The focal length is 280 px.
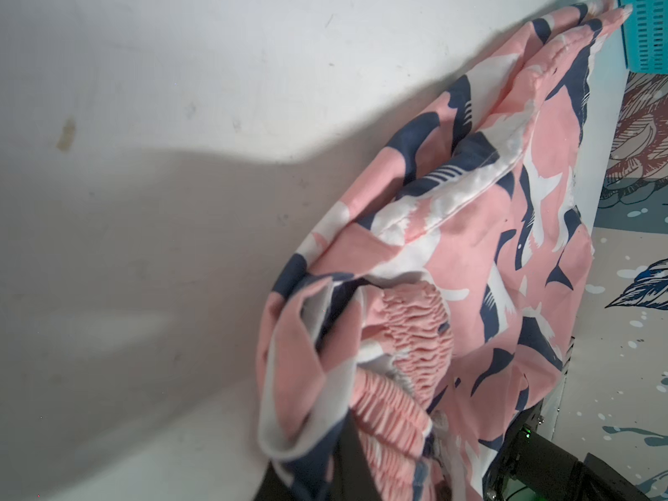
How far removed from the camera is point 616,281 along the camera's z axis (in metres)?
0.531

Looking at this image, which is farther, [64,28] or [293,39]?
[293,39]

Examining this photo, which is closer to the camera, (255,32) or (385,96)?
(255,32)

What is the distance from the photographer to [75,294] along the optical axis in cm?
7.0

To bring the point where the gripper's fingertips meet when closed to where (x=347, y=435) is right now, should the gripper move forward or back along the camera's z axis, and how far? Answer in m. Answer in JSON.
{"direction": "back", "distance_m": 0.023}

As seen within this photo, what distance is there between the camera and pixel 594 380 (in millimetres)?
566

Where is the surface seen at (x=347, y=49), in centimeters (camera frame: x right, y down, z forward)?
(0.5, -7.1, 10.4)

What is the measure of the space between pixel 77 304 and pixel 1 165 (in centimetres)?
3.4

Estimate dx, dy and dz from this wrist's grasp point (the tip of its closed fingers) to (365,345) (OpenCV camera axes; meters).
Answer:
(0.015, -0.016, 0.009)

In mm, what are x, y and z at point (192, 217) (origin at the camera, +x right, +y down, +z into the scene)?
(-43, -10, 84)

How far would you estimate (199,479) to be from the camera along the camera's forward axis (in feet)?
0.348

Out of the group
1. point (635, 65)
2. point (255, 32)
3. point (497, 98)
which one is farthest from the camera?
point (635, 65)

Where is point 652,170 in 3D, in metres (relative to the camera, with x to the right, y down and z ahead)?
(0.539, -0.127, 0.490)

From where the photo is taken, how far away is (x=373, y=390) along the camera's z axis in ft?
0.320

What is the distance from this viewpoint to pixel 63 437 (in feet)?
0.249

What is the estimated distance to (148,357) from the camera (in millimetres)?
85

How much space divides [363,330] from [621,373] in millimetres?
700

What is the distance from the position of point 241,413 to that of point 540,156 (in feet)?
0.778

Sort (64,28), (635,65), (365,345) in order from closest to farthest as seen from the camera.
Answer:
(64,28), (365,345), (635,65)

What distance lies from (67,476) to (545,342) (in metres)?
0.338

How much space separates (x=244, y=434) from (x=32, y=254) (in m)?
0.094

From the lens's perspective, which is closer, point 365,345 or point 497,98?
point 365,345

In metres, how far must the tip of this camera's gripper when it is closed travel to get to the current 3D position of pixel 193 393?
0.046

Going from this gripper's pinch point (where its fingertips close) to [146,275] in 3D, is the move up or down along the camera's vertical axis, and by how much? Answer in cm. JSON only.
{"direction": "up", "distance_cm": 4.2}

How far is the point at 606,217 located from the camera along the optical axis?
53.4cm

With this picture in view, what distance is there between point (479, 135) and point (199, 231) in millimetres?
124

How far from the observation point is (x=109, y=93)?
6.6 cm
